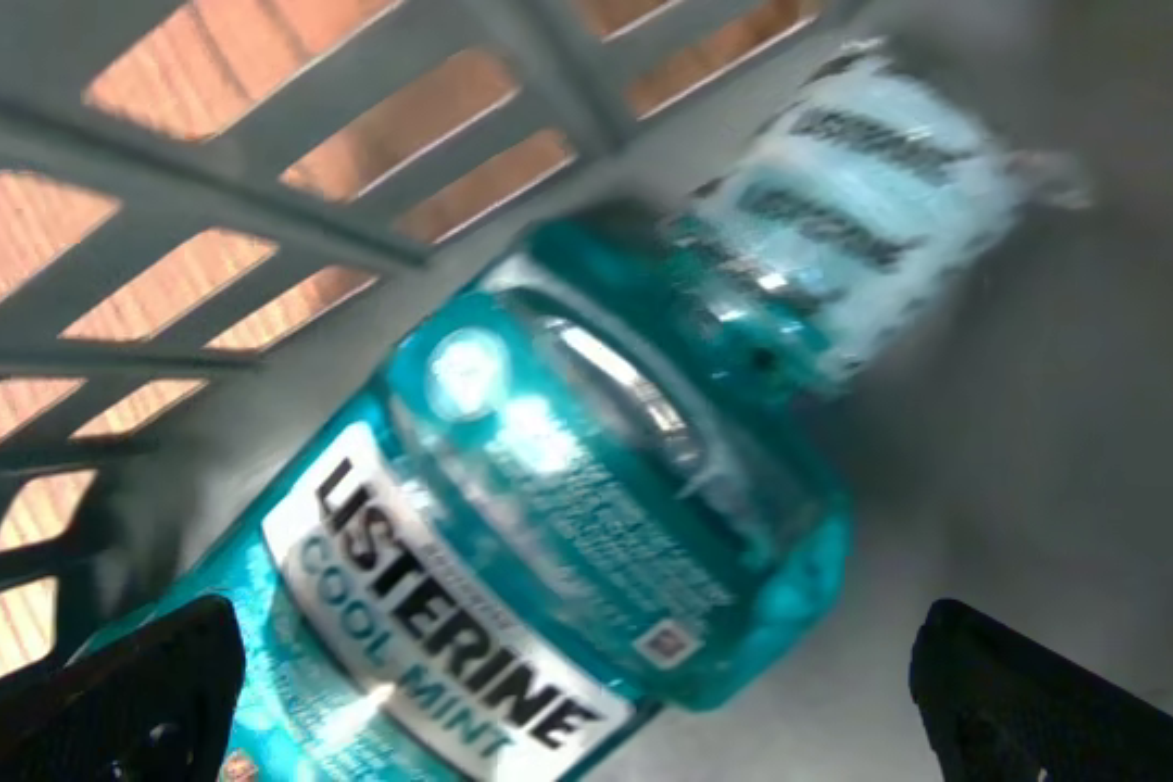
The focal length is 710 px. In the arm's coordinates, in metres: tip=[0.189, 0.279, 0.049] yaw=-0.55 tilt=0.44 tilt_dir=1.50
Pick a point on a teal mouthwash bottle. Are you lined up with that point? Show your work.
Teal mouthwash bottle: at (531, 561)
Where the gripper would land: (565, 641)
Gap right in the image: about -0.005 m
Gap up in the image: about 0.011 m
Image right, in the arm's axes = (cos(yaw), sin(yaw)) = (cos(-0.55), sin(-0.55)) = (0.853, -0.523)
Image up, in the arm's axes = (-sin(yaw), cos(yaw)) = (0.523, 0.853)
Move = gap right * image right + gap up * image up = -0.005 * (0.853, -0.523) + 0.011 * (0.523, 0.853) = (0.001, 0.012) m
Goal = tip + move = (0.189, 0.279) + (0.001, 0.012) = (0.190, 0.291) m
Length of the move = sqrt(0.001^2 + 0.012^2) = 0.012 m
Lined up (within 0.02 m)? 0.012 < 0.02, so yes
